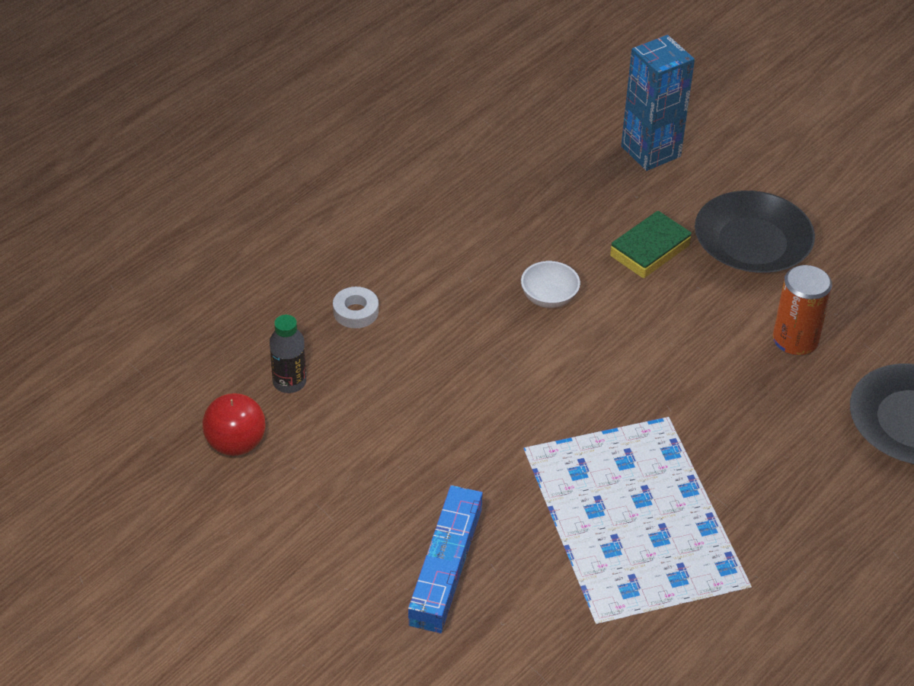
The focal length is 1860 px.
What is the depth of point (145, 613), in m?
2.315
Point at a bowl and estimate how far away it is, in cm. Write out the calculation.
Position in the image: (550, 283)
Edge pixels: (522, 285), (579, 285)
Span in pixels = 579 - 522 = 57 px
True span ≈ 8.3 cm
Depth = focal length · true span / span in pixels = 1860 · 8.3 / 57 = 270.8 cm
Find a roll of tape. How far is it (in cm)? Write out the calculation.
Position in the image: (357, 315)
Edge pixels: (333, 307), (378, 307)
Span in pixels = 378 - 333 = 45 px
True span ≈ 6.4 cm
Depth = focal length · true span / span in pixels = 1860 · 6.4 / 45 = 264.5 cm
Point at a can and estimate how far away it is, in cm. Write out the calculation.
Position in the image: (802, 309)
Edge pixels: (791, 354), (812, 266)
Span in pixels = √((812 - 791)² + (354 - 266)²) = 90 px
True span ≈ 13.2 cm
Depth = focal length · true span / span in pixels = 1860 · 13.2 / 90 = 272.8 cm
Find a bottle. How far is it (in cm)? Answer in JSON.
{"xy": [287, 355], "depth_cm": 251.7}
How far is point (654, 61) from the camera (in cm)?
278.3
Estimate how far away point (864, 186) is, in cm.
289.2
